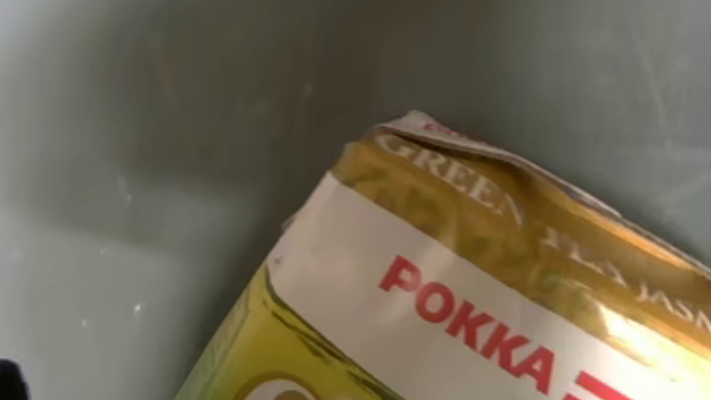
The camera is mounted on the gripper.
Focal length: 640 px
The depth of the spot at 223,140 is 11.7 cm.
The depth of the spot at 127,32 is 11.7 cm.
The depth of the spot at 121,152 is 12.3 cm.
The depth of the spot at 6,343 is 14.0 cm.
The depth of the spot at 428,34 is 10.4 cm.
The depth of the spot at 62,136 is 12.5 cm.
